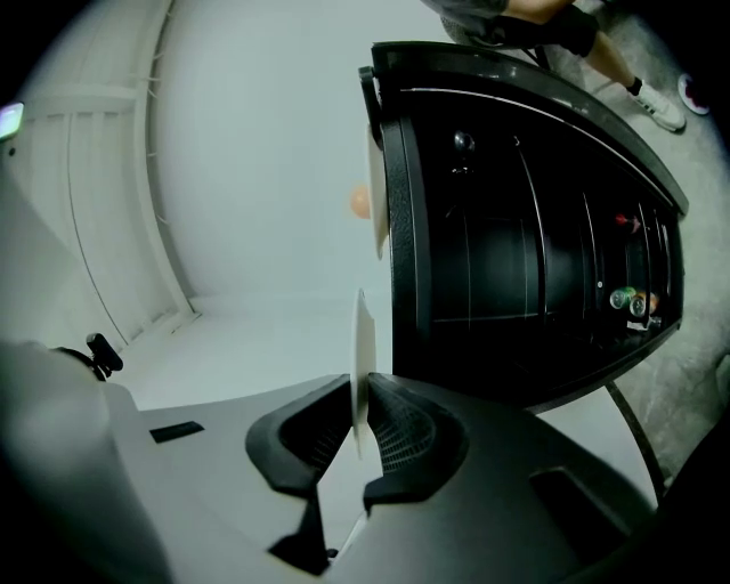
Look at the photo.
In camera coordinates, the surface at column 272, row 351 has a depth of 0.797 metres.
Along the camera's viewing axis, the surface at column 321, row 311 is 1.004 metres out.
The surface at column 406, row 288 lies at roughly 0.142 metres from the camera.
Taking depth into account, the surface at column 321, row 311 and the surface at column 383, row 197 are 0.931 metres apart.
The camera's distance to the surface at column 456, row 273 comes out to 0.419 metres.
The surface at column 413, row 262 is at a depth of 0.141 metres.
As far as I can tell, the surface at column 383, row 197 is 0.140 metres from the camera.
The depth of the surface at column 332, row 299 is 0.953 metres.
